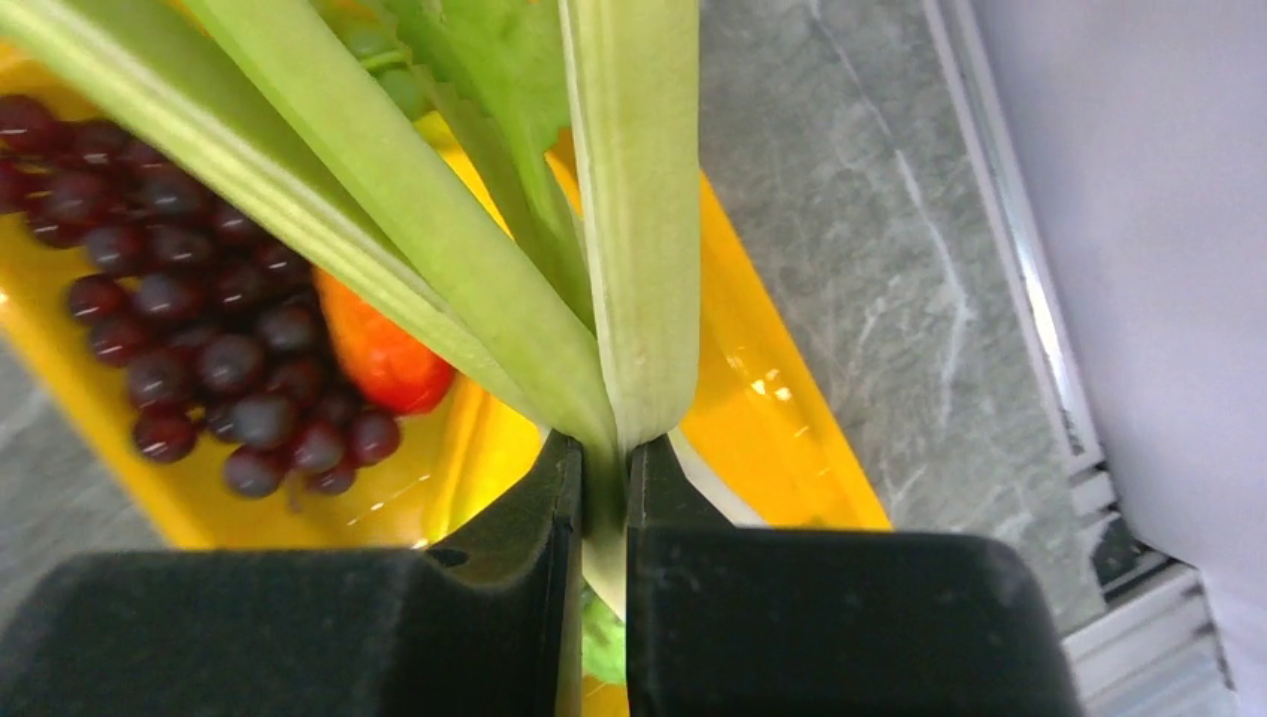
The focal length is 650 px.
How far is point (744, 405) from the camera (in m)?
0.326
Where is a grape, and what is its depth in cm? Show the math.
Pixel: (211, 359)
Edges: (210, 344), (251, 385)
Apparent size = sqrt((251 - 210)**2 + (385 - 344)**2) = 58 px
True size ~ 2.0 cm
Depth = focal length * true size / apparent size = 650 * 2.0 / 58 = 22.4 cm
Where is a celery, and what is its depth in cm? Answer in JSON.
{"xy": [634, 226], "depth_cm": 10.1}
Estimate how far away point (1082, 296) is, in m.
0.389
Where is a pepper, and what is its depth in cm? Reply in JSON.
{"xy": [381, 353], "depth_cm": 24.9}
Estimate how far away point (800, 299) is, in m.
0.340
